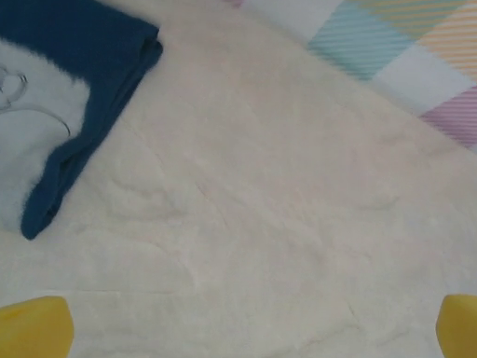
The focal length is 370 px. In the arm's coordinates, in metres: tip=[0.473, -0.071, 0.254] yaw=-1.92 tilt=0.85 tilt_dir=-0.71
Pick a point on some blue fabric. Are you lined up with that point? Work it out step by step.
Blue fabric: at (108, 48)
Spot straight below the gripper: (148, 305)
Gap right in the image ~ -0.053 m
Gap up in the image ~ 0.217 m
Image right, in the arm's axes = (cos(yaw), sin(yaw)) = (cos(-1.92), sin(-1.92)) = (-0.342, -0.940)
Image up, in the arm's axes = (-sin(yaw), cos(yaw)) = (0.940, -0.342)
Move = gap right * image right + gap up * image up = -0.053 * (-0.342, -0.940) + 0.217 * (0.940, -0.342) = (0.222, -0.024) m
Goal = tip + move = (0.473, -0.071) + (0.222, -0.024) = (0.695, -0.095) m
Length of the move = sqrt(0.222**2 + (-0.024)**2) = 0.223 m
Lined up (within 0.02 m)? 0.223 >= 0.02, so no
